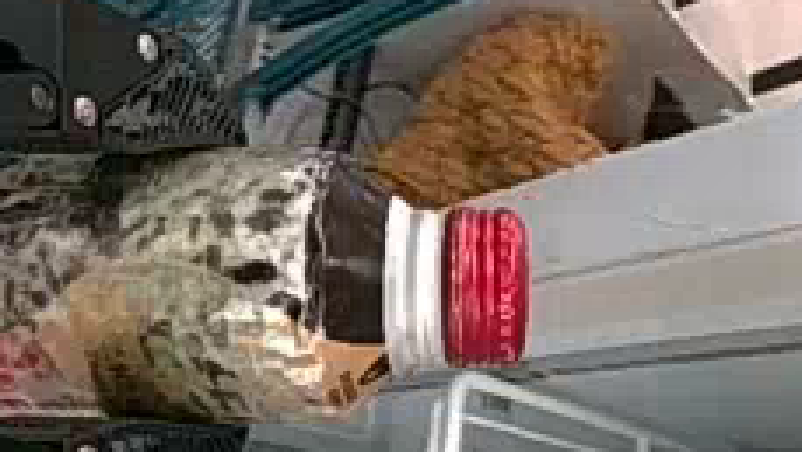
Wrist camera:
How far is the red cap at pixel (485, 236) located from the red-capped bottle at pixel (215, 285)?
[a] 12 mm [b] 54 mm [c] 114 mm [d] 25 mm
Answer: [b] 54 mm
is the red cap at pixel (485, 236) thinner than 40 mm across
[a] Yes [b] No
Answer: [a] Yes
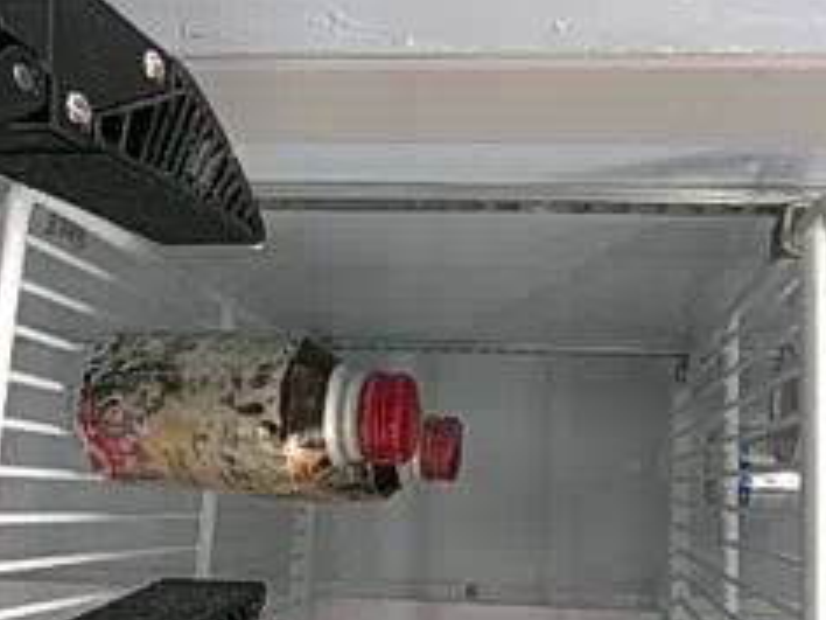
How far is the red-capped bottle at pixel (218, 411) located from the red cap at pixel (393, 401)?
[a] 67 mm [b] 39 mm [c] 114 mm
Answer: [a] 67 mm
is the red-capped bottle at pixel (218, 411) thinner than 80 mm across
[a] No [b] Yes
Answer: [b] Yes
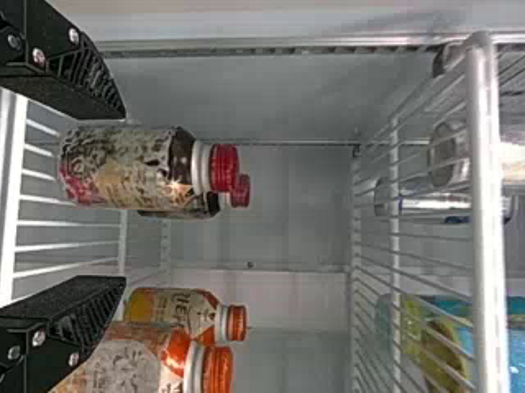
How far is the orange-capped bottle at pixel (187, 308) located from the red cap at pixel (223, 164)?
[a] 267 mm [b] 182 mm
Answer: [b] 182 mm
